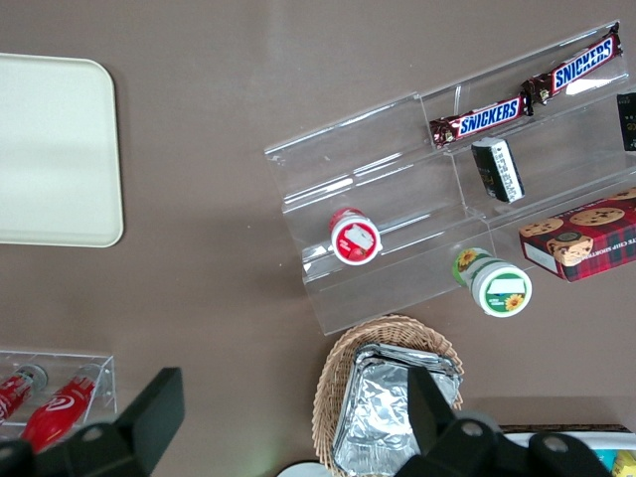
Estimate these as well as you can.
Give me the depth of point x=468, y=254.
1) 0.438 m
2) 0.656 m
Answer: 1
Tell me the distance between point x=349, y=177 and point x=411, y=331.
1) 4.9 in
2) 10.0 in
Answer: 2
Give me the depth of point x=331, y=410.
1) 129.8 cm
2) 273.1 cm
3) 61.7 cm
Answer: 3
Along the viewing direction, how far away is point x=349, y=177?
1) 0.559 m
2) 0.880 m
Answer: 1
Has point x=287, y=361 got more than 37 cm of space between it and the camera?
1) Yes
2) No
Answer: 1
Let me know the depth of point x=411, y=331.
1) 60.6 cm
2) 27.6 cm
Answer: 1
